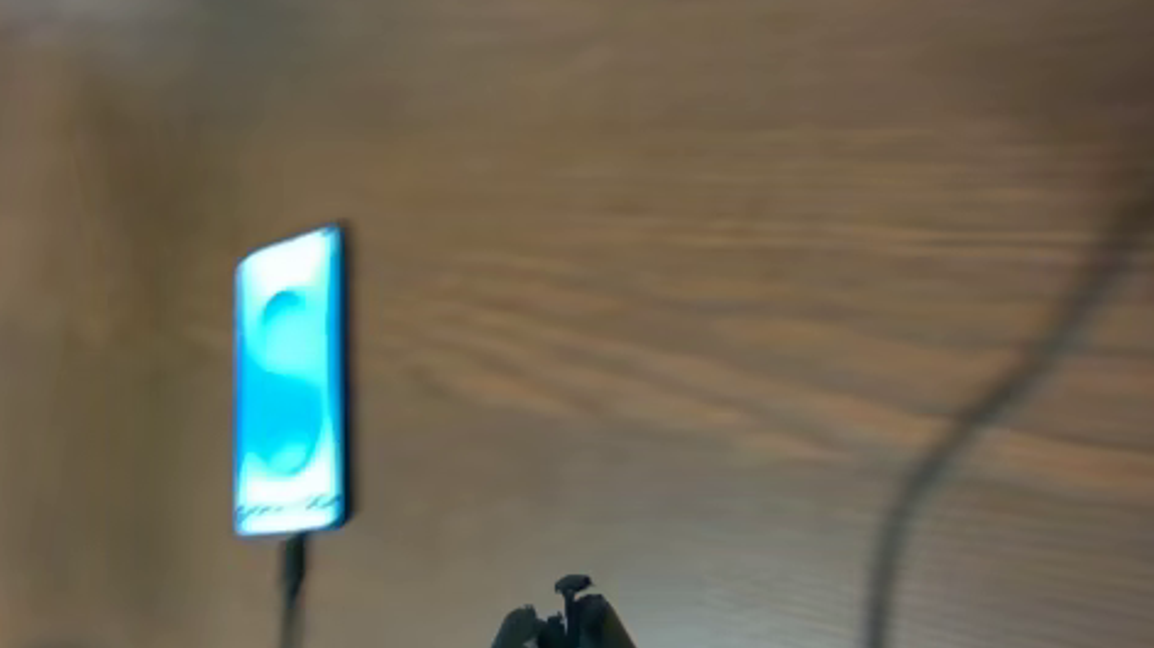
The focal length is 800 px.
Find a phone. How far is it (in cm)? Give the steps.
Position in the image: (292, 497)
Opposite edges: (292, 238), (292, 531)
Span in the image = 531 - 238 = 293 px
Actual span ~ 15.5 cm
Depth = focal length * actual span / span in the image = 800 * 15.5 / 293 = 42.3 cm
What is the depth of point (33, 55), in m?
0.607
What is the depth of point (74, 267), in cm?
53.9
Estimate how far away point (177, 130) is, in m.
0.504
